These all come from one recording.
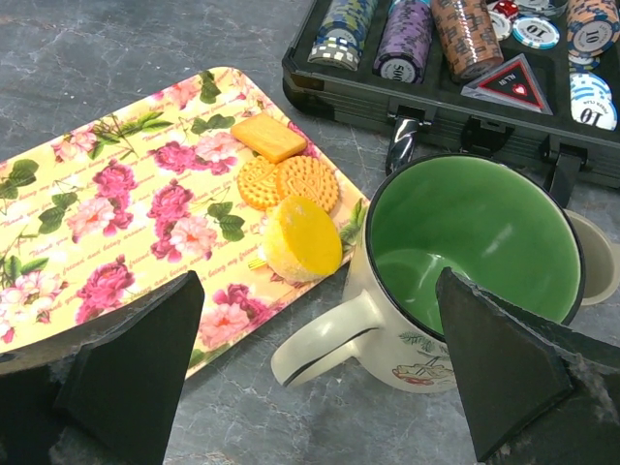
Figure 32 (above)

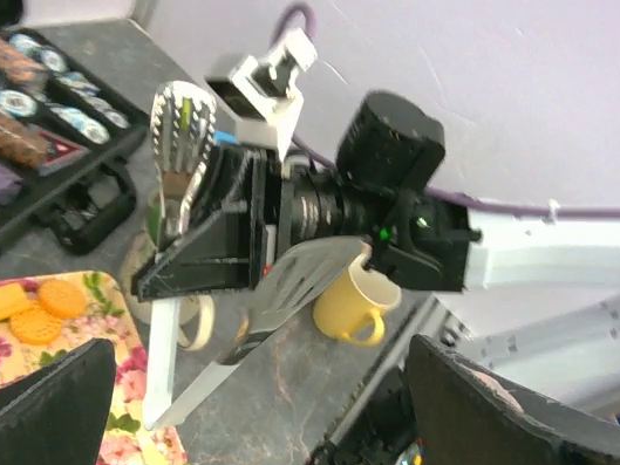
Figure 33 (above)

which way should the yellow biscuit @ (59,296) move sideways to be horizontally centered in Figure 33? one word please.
right
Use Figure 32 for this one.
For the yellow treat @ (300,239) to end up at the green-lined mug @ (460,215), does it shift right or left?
right
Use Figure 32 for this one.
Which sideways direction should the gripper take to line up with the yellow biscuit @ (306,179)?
left
